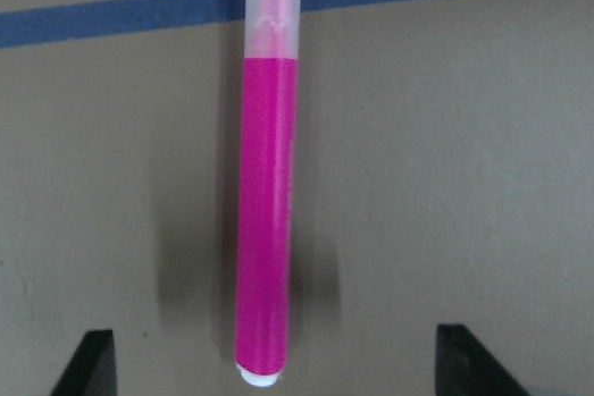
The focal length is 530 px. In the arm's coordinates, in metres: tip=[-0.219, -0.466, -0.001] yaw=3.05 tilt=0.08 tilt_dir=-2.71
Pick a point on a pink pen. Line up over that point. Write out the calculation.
Pink pen: pixel (267, 218)
Spot straight below the gripper: (271, 338)
Error right in the image: about -0.001 m
Error up in the image: about 0.038 m
Image right, in the arm's axes = (cos(yaw), sin(yaw)) = (cos(3.05), sin(3.05)) = (-0.996, 0.091)
Image up, in the arm's axes = (-sin(yaw), cos(yaw)) = (-0.091, -0.996)
Move = error right * image right + error up * image up = -0.001 * (-0.996, 0.091) + 0.038 * (-0.091, -0.996) = (-0.002, -0.038) m
New position = tip + move = (-0.219, -0.466) + (-0.002, -0.038) = (-0.221, -0.504) m
Distance to move = sqrt((-0.002)^2 + (-0.038)^2) = 0.038 m
Lined up before moving (within 0.02 m)? 0.038 >= 0.02, so no
